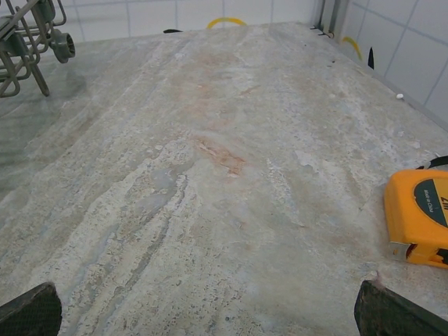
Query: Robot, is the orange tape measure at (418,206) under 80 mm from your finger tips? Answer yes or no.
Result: No.
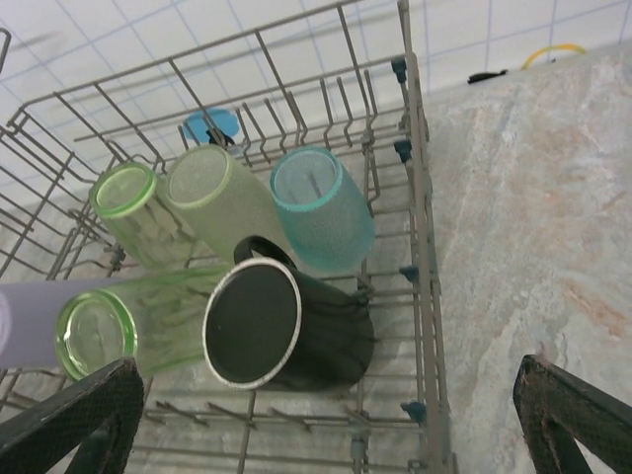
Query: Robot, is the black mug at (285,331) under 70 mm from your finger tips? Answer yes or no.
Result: No.
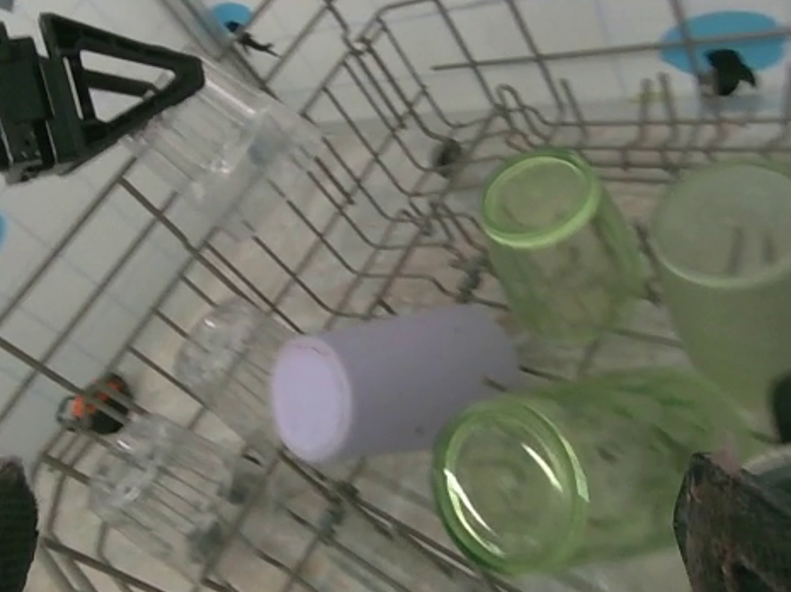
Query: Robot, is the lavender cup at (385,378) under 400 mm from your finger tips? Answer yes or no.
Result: Yes.
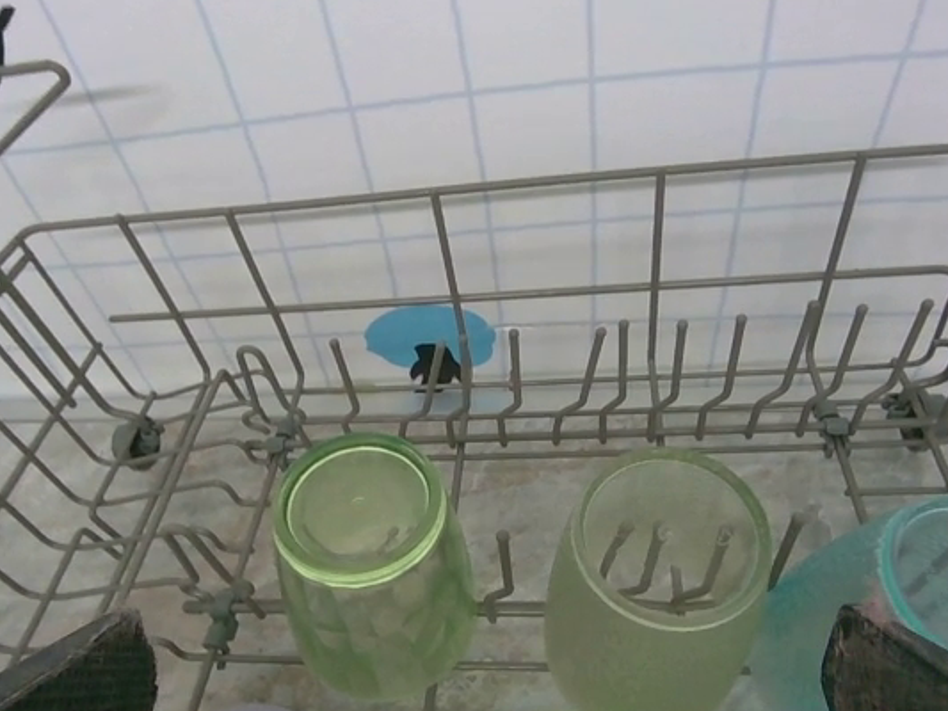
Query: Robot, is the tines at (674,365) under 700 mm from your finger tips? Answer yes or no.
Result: Yes.
